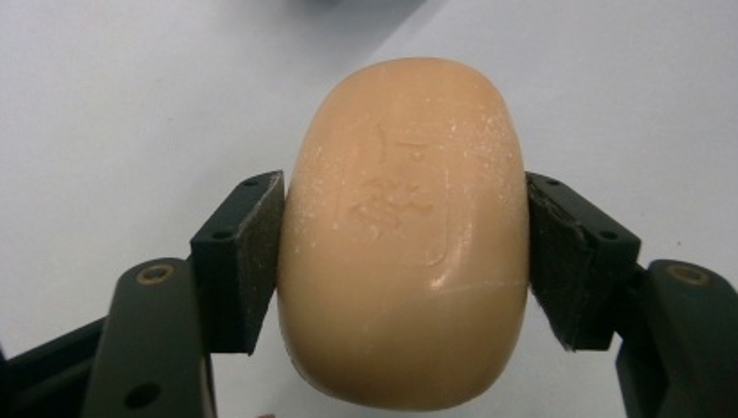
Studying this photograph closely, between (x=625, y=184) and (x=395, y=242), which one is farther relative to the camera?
(x=625, y=184)

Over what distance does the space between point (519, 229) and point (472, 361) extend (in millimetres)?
29

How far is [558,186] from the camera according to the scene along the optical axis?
0.09m

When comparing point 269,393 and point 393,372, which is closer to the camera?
point 393,372

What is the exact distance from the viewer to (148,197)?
18.6 centimetres

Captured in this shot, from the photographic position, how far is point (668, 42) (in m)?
0.20

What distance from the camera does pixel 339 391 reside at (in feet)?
0.26

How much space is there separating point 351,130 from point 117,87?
0.17 metres

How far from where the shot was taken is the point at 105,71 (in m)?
0.20

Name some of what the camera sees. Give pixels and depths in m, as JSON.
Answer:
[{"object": "peach-coloured soap bar", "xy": [405, 231], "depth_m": 0.076}]

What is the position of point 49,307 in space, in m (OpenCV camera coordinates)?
(-0.145, 0.045, 0.177)

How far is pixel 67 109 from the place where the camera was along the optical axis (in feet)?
0.64

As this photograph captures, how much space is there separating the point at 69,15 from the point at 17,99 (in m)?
0.05

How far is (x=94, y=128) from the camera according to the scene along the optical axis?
0.19m

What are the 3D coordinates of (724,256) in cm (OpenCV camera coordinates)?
(16.3, 2.2, 17.6)

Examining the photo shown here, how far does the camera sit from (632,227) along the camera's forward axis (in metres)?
0.18

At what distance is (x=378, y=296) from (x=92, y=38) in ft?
0.72
